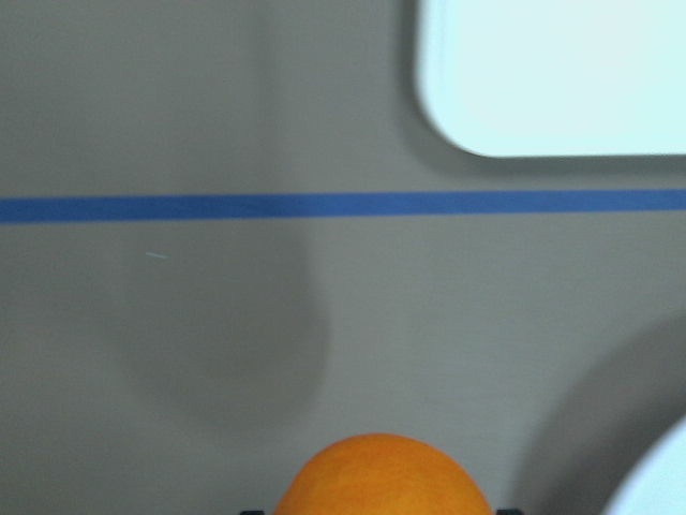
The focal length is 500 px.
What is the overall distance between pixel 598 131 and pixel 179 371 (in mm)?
203

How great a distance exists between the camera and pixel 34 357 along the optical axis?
0.194 metres

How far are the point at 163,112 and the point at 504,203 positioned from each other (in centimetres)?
14.3

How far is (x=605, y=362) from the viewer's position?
0.227m

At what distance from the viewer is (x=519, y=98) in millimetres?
207

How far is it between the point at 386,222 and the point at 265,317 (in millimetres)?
63

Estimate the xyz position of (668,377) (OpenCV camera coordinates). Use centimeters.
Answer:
(15.1, 5.4, 23.1)

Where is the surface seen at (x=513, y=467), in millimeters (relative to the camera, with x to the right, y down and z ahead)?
(77, 93, 225)

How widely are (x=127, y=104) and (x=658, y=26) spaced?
222 mm

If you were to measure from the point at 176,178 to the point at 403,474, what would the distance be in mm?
136

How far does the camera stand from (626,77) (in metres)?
0.212

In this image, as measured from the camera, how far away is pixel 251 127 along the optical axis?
0.645 ft

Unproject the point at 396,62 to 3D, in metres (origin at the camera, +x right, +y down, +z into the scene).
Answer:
(0.021, -0.079, 0.198)

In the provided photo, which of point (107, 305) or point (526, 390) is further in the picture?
point (526, 390)

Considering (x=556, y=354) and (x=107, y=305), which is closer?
(x=107, y=305)

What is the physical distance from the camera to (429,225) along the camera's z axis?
0.210 metres

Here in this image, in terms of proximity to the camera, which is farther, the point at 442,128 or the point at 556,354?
the point at 556,354

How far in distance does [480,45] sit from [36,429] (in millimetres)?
235

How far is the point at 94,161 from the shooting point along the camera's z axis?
190 mm

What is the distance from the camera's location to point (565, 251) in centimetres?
22.0

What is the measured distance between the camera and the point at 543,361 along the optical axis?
0.223 meters
